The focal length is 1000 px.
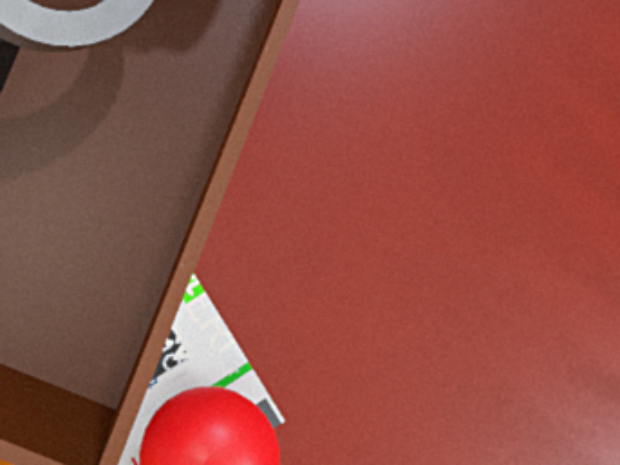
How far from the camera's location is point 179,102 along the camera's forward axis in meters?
0.553

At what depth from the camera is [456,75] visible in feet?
1.912

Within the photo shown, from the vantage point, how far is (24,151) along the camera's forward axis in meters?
0.537

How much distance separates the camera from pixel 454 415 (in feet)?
1.861

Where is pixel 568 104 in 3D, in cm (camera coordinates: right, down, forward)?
(14.8, -7.5, 59.2)

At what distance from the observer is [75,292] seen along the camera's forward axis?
536 mm

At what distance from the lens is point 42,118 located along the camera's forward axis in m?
0.540

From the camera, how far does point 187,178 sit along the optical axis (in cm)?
55.0

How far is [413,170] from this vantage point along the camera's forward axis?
574 millimetres

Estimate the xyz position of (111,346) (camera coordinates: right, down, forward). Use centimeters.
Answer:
(-10.7, 6.1, 53.7)

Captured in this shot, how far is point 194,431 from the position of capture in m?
0.483

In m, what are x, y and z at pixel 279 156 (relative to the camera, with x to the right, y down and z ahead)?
(-0.017, -0.043, 0.563)
